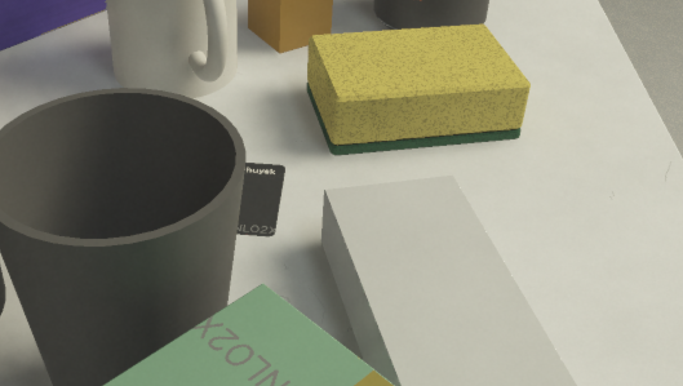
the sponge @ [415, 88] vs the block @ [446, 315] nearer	the block
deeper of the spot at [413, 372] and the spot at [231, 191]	the spot at [413, 372]
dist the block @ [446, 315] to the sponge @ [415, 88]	15 centimeters
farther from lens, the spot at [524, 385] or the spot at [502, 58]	the spot at [502, 58]
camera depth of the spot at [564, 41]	56 centimeters
